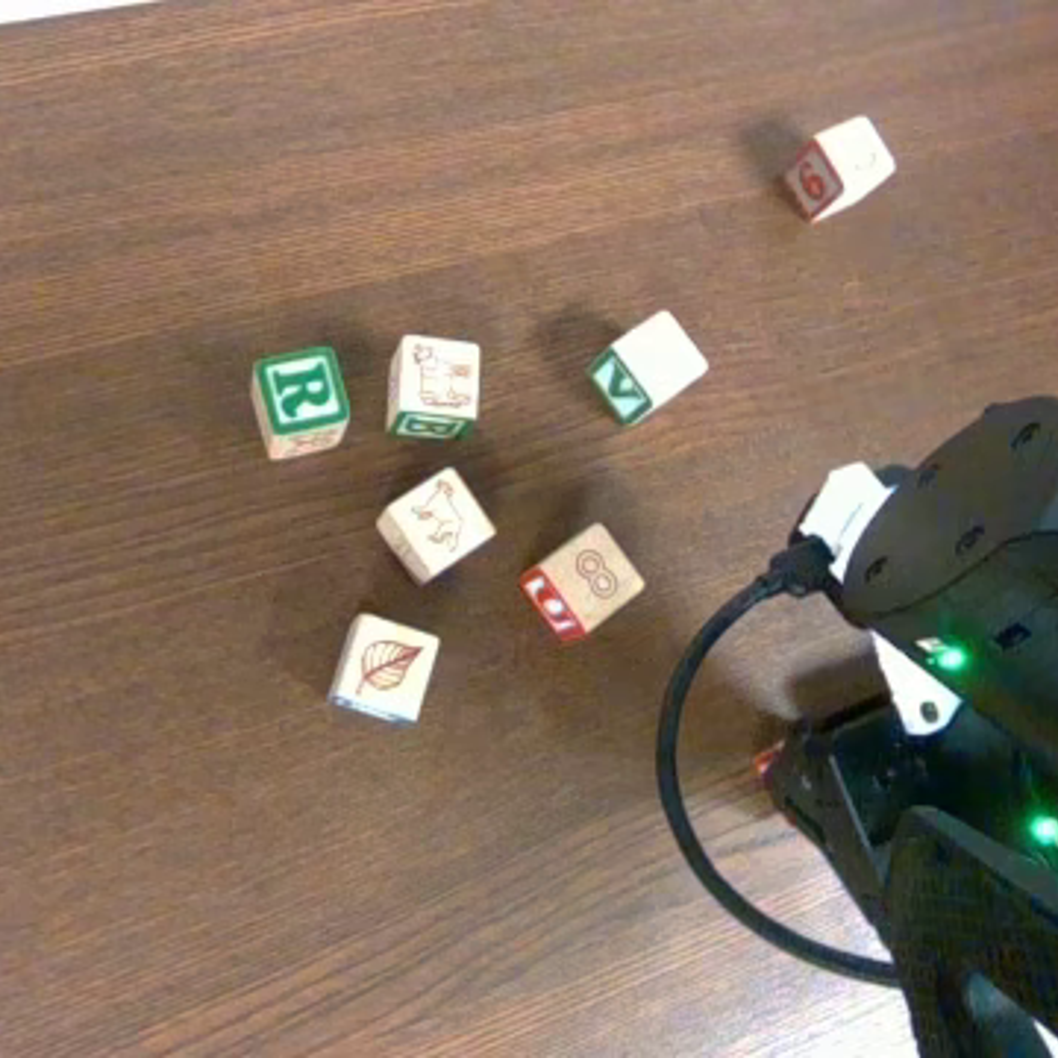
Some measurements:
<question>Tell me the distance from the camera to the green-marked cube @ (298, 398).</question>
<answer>349 millimetres</answer>
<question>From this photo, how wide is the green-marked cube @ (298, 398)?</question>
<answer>33 millimetres</answer>
